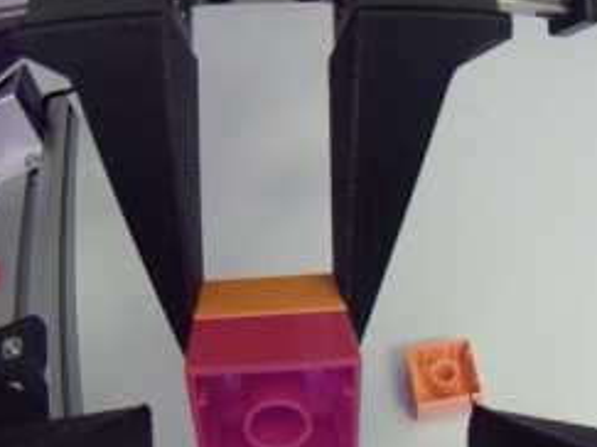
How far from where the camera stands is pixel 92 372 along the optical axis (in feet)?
1.01

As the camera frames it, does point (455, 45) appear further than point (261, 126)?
No

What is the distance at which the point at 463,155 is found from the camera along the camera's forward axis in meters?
0.38

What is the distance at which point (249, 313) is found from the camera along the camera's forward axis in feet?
0.38

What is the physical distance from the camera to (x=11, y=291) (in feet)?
1.03

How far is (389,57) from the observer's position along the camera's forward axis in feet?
0.33

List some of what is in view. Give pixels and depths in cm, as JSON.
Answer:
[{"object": "red brick", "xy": [273, 408], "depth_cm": 12.3}, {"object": "small orange brick", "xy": [443, 374], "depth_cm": 25.5}]

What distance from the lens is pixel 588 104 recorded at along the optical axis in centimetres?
39.8

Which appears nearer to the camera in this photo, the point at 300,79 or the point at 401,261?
the point at 401,261

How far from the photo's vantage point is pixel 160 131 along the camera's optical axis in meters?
0.10

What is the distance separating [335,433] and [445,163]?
28.2cm

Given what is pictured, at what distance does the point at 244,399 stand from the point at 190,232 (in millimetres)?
39

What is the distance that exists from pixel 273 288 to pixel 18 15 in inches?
3.44

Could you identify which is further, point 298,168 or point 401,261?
point 298,168

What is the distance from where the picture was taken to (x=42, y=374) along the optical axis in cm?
26.6

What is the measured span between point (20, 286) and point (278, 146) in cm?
21.0

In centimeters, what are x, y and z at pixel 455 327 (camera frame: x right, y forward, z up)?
(8.4, 28.7, -5.5)

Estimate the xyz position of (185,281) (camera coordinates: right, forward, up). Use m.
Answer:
(-0.023, 0.113, -0.012)
